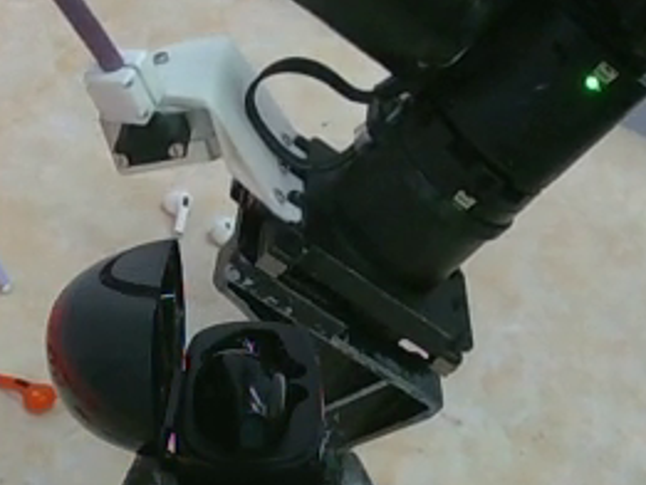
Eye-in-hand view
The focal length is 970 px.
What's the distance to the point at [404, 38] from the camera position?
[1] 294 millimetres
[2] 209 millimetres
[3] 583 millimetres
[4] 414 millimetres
1
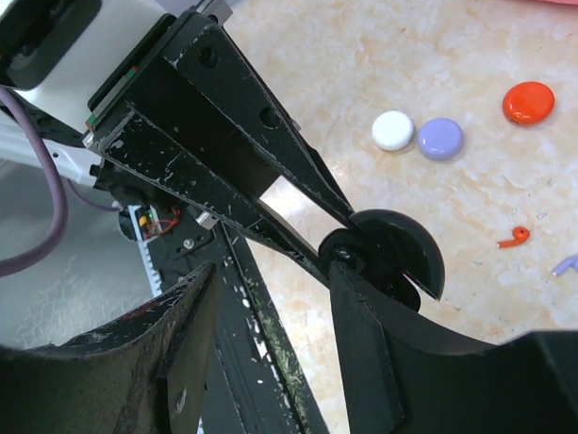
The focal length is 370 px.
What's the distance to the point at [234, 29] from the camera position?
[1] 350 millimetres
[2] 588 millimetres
2
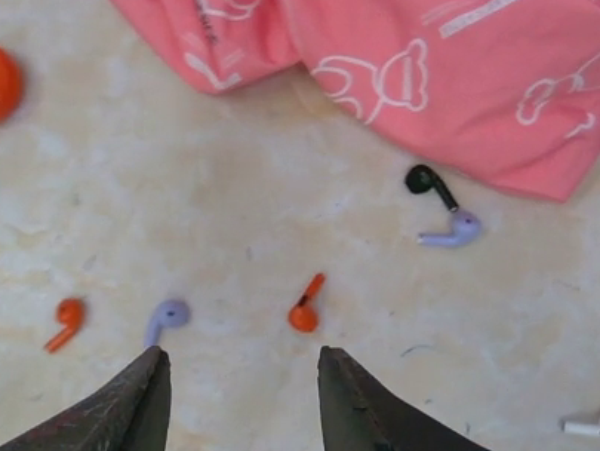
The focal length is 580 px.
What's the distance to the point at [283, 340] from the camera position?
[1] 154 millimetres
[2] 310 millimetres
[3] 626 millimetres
2
